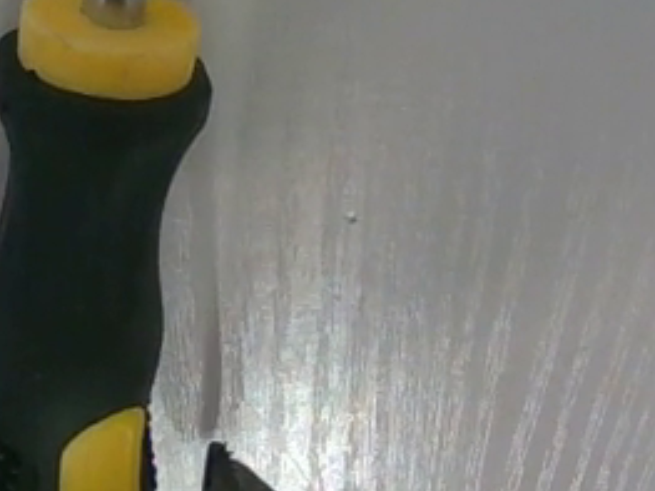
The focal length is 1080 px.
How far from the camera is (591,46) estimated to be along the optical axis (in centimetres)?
12.4

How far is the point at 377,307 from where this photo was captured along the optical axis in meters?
0.14

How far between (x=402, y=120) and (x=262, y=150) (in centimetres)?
1.5

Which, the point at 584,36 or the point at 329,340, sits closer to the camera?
the point at 584,36

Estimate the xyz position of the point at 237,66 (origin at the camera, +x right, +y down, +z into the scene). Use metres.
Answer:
(-0.010, -0.019, 0.116)

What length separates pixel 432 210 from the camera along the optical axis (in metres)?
0.13

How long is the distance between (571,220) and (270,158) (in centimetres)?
3.8

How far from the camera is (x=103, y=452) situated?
0.381 feet

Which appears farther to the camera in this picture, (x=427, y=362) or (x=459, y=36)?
(x=427, y=362)

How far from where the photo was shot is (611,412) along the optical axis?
162 millimetres

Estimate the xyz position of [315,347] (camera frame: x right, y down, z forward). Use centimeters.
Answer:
(-0.2, 1.3, 14.3)

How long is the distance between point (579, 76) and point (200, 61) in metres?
0.04

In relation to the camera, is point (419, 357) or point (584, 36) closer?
point (584, 36)

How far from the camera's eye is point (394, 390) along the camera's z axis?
15.1cm

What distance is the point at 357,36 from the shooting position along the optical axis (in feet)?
0.38

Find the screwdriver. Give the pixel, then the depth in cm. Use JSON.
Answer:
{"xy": [65, 327], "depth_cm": 10.9}

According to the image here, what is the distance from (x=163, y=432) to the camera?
0.15 m

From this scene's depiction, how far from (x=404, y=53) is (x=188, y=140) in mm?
25
